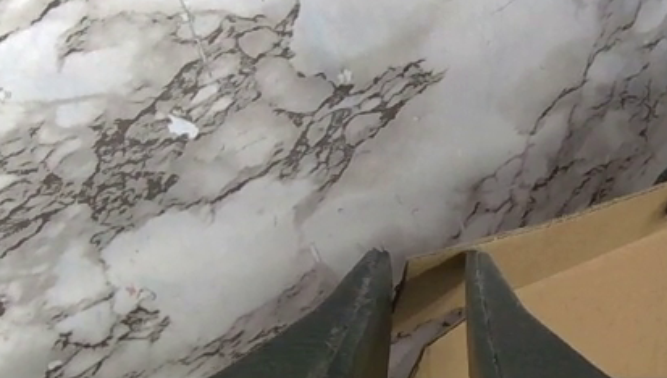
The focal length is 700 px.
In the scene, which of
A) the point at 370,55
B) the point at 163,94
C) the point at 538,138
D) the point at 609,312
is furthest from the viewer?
the point at 538,138

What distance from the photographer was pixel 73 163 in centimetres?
20.8

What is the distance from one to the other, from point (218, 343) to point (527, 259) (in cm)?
10.3

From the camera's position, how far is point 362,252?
0.242 metres

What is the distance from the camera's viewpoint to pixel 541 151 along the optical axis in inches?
10.61

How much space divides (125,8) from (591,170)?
7.26 inches

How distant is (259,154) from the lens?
0.228 m

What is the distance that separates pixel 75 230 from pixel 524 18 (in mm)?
173

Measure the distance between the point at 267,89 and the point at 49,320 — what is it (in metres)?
0.090

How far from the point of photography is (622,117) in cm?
28.6

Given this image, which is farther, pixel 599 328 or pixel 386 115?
pixel 386 115

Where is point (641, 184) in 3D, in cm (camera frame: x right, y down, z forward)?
(13.6, -0.2, 29.1)

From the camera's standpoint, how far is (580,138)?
0.277 metres

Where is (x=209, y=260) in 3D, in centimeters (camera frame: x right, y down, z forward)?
(-3.6, 2.2, 22.3)

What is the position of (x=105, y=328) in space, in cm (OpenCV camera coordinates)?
(-6.3, 3.9, 21.3)

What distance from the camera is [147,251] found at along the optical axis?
21.6cm

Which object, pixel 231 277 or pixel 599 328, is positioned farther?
pixel 231 277

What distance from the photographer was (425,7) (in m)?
0.248

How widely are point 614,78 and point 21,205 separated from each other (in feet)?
0.730

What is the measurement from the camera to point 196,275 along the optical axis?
22.2cm

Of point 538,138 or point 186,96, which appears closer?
point 186,96

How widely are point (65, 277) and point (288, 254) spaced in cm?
6.3

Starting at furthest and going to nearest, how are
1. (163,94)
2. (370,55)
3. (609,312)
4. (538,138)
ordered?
(538,138) > (370,55) > (163,94) > (609,312)
